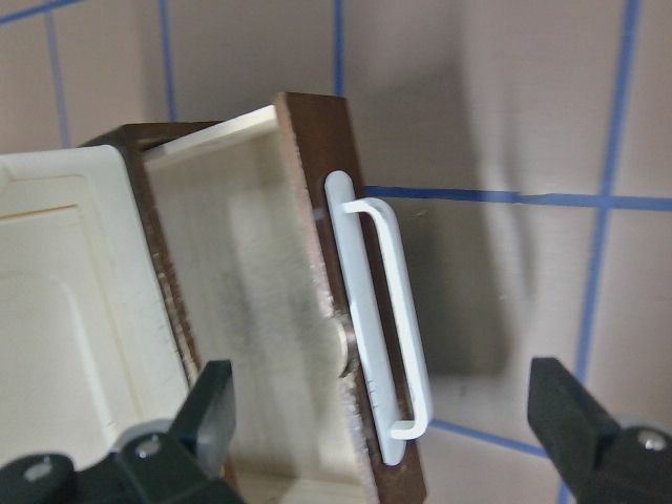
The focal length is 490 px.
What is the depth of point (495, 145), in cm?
41.0
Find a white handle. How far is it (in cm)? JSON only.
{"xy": [393, 429], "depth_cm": 31.4}
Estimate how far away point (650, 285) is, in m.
0.374
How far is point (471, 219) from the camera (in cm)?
43.7
